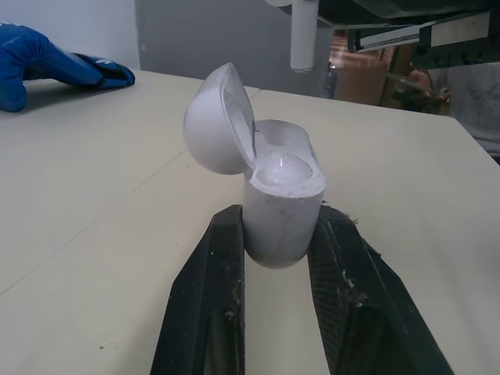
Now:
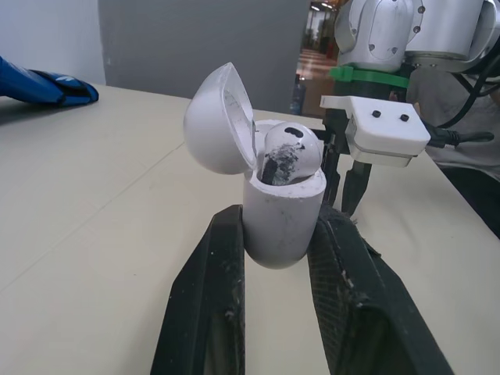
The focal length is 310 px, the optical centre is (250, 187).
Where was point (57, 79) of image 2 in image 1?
[97, 62]
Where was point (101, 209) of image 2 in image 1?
[140, 185]
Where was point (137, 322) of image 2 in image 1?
hidden
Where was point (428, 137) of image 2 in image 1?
moved
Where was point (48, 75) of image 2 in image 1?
[88, 58]
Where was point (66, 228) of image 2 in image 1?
[109, 200]
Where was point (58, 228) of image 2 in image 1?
[101, 200]
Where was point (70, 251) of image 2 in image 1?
[114, 221]
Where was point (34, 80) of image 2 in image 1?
[77, 62]
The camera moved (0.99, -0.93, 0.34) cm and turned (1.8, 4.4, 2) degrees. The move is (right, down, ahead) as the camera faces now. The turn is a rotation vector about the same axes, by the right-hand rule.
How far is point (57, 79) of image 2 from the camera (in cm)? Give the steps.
Match in image 1: (97, 62)
Lens distortion: small
Without the rotation = (97, 62) rotated by (-1.8, -4.4, -2) degrees = (64, 74)
Disparity in x = 64 - 57 = 7 px, too small to triangulate
Depth ~ 49.5 cm
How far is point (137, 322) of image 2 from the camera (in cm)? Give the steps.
Match in image 1: hidden, so can't triangulate
Depth ~ 18.1 cm
